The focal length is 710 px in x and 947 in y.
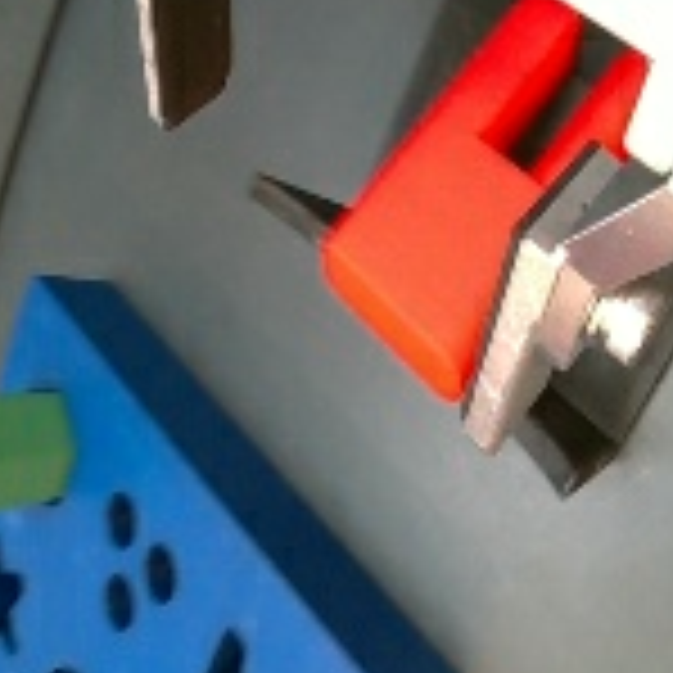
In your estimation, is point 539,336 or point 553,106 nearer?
point 539,336

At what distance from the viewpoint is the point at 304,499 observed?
30.6 cm

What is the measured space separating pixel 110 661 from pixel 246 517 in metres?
0.085

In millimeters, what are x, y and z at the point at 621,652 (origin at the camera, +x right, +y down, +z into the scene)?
(96, 81, 244)

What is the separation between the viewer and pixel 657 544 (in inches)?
9.43

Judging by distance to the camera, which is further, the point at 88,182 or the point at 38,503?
the point at 88,182

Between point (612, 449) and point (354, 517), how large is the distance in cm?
10.7

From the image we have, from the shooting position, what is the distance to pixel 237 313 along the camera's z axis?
0.325 m

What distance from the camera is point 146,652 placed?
0.283 metres

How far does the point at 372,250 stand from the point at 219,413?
141 millimetres

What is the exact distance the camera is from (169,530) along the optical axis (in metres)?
0.278

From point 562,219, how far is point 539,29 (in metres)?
0.136

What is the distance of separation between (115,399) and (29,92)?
178 millimetres

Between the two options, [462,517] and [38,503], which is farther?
[38,503]

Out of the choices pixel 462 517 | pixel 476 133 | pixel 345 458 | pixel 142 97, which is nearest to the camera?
pixel 476 133

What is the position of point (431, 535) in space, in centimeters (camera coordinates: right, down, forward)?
(3.7, 5.8, 27.7)

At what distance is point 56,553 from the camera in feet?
1.023

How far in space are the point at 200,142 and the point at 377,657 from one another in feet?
0.641

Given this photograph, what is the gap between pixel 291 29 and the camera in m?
0.313

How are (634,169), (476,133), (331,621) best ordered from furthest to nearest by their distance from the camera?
(331,621)
(476,133)
(634,169)

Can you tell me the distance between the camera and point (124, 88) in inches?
14.30

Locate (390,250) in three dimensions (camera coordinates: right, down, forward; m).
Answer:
(0.015, -0.018, 0.206)

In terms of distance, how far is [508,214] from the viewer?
0.679 feet
